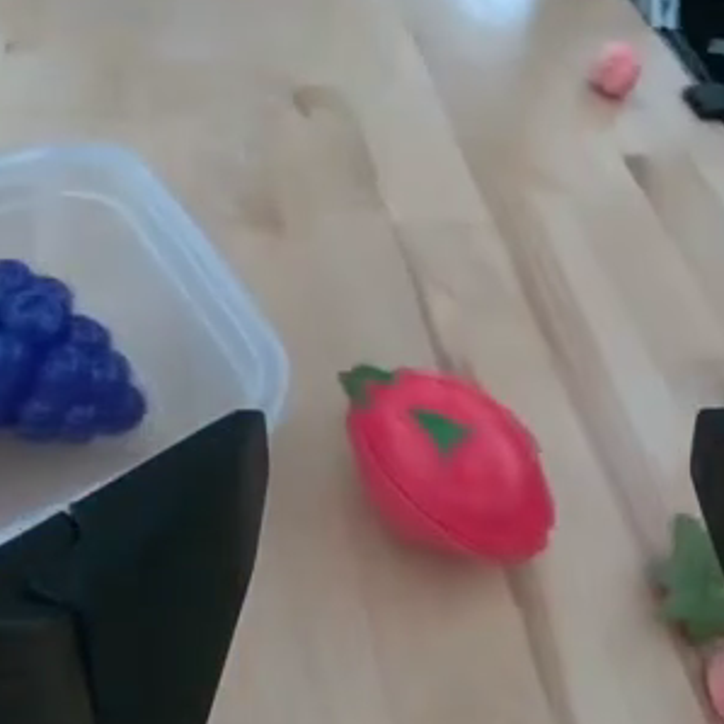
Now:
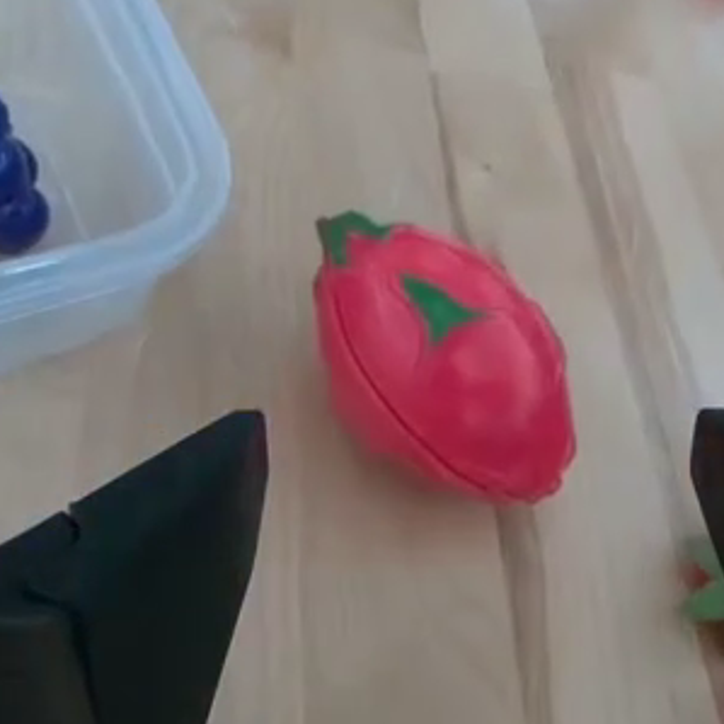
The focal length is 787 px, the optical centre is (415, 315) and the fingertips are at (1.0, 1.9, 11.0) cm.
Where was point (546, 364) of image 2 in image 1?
[523, 454]
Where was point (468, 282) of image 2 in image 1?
[458, 405]
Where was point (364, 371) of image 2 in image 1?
[396, 484]
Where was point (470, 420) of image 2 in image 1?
[476, 507]
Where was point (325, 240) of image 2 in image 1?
[348, 389]
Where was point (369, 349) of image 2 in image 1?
[396, 468]
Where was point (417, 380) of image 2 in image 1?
[434, 485]
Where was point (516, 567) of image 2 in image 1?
[526, 607]
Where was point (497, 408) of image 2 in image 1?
[493, 494]
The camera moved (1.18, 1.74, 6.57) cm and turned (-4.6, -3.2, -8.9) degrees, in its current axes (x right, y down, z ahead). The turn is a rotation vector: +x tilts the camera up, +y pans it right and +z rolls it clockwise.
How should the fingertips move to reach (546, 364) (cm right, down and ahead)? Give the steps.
Same point in image 1: (523, 454)
Lens distortion: small
Corrected for the turn = (523, 454) rotated by (4.6, 3.2, 8.9) degrees = (549, 409)
Shift in y = 409 - 364 = 45 px
Pixels from centre = 409 - 315 = 94 px
Depth = (focal length · move down - pixels from centre · move ahead) / shift = (787 · 1.74 - 94 · 6.57) / 45 = (1369.38 - 617.58) / 45 = 751.8 / 45 = 16.7 cm
Right of the camera = (x - centre x) · depth / focal length = (546 - 415) · 16.7 / 787 = 2.8 cm
Down from the camera = (y - centre y) · depth / focal length = (364 - 315) · 16.7 / 787 = 1.0 cm
From the fingertips = (right, down, depth) - fingertips = (2.8, 1.0, 16.7) - (1.0, 1.9, 11.0) = (1.8, -0.9, 5.7) cm
Between the fingers? no
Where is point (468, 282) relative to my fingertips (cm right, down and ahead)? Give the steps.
Same point in image 1: (458, 405)
Lens distortion: small
Corrected for the turn = (458, 405) rotated by (4.6, 3.2, 8.9) degrees = (492, 351)
Shift in y = 351 - 282 = 69 px
Pixels from centre = 351 - 315 = 36 px
Depth = (focal length · move down - pixels from centre · move ahead) / shift = (787 · 1.74 - 36 · 6.57) / 69 = (1369.38 - 236.52) / 69 = 1132.86 / 69 = 16.4 cm
Right of the camera = (x - centre x) · depth / focal length = (468 - 415) · 16.4 / 787 = 1.1 cm
Down from the camera = (y - centre y) · depth / focal length = (282 - 315) · 16.4 / 787 = -0.7 cm
From the fingertips = (right, down, depth) - fingertips = (1.1, -0.7, 16.4) - (1.0, 1.9, 11.0) = (0.1, -2.6, 5.4) cm
Between the fingers? no
